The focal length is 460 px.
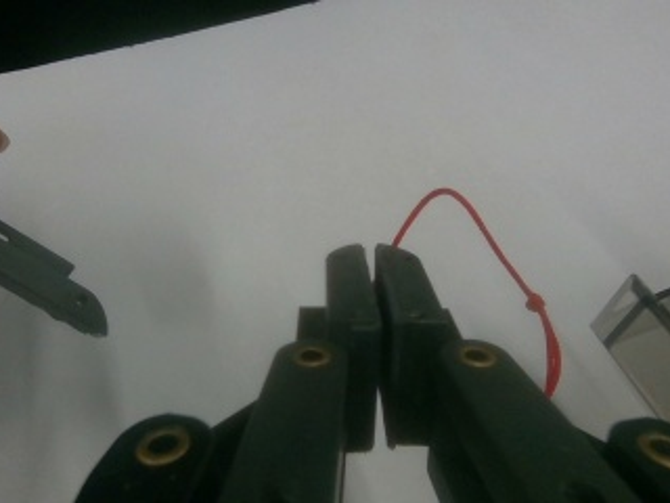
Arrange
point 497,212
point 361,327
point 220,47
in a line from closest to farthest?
point 361,327 < point 497,212 < point 220,47

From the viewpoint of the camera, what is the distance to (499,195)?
0.664 ft

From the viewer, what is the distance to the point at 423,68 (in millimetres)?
259

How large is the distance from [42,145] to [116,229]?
0.08 metres

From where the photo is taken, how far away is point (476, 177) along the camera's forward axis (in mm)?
209

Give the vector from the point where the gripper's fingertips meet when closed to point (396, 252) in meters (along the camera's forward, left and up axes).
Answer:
(-0.018, -0.006, 0.006)

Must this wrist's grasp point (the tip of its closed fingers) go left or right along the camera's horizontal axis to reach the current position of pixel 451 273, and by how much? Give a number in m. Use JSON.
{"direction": "right", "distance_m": 0.039}

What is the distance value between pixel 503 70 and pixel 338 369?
0.24m

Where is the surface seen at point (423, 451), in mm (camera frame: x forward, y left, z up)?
(144, -28, -63)

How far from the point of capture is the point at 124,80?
0.27 metres

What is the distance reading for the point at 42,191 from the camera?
0.709ft

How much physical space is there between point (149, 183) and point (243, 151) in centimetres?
4.8

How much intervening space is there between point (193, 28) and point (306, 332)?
11.97 inches

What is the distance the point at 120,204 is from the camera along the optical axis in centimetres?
20.9

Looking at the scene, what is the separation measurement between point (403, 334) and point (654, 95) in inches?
9.64

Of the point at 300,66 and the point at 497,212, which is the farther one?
the point at 300,66

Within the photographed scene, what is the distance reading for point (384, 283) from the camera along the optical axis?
84mm

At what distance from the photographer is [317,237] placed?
19.4 cm

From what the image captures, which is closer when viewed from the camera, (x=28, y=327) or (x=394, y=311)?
(x=394, y=311)

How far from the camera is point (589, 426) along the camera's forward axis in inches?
5.79

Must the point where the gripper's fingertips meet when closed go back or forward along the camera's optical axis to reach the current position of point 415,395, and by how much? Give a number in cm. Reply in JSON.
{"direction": "back", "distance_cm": 3.8}

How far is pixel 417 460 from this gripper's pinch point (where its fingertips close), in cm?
6.9

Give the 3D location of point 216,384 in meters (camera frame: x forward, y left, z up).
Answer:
(0.160, 0.042, -0.047)

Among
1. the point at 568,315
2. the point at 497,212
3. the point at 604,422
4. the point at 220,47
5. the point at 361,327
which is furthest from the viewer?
the point at 220,47

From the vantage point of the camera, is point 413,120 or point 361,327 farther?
point 413,120

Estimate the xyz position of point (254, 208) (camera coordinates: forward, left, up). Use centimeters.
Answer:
(20.4, 3.6, 1.9)
